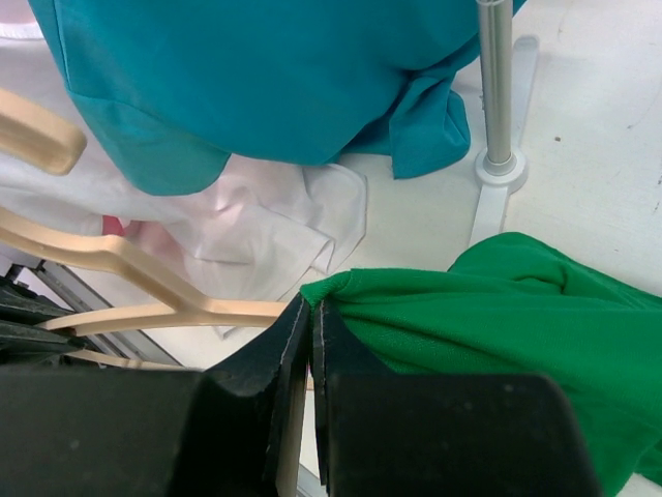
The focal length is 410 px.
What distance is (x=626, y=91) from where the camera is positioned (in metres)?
0.47

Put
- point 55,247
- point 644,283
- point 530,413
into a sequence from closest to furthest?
point 530,413 < point 55,247 < point 644,283

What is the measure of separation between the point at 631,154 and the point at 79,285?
82.1 cm

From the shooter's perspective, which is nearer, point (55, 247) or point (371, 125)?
point (55, 247)

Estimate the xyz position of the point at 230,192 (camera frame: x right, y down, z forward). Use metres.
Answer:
(-0.149, -0.092, 0.595)

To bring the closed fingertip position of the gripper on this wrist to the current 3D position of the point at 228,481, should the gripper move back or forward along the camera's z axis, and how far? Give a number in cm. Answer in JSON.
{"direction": "back", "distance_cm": 10.5}

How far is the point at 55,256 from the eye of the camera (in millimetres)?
138

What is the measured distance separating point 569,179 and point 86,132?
53.2 centimetres

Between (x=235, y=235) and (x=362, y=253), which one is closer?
(x=362, y=253)

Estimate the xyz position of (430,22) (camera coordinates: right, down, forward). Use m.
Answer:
(0.093, -0.216, 0.374)

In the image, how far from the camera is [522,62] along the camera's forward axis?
20.08 inches

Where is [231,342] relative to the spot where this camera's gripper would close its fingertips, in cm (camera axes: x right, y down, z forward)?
(-12.9, 10.1, 39.7)

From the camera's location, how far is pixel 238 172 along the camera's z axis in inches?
23.31

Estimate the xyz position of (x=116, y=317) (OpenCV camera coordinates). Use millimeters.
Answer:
(-102, 30, 192)

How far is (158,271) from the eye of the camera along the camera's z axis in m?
0.15

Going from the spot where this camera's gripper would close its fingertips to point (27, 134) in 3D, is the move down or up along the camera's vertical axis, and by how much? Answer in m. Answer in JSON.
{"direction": "up", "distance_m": 0.043}

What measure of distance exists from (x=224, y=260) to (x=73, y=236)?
0.45m

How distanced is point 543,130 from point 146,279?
0.50m

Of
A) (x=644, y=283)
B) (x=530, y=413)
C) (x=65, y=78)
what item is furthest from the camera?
(x=644, y=283)

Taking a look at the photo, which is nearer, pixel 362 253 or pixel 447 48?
pixel 447 48

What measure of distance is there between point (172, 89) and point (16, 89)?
17.0cm

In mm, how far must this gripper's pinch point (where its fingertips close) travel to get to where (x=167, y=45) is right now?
245

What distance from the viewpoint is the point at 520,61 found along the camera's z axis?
20.13 inches

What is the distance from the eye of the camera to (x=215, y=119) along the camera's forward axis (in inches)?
13.48

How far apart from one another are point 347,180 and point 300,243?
105 mm

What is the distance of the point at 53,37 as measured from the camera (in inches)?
10.27

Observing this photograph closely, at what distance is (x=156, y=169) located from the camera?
371 millimetres
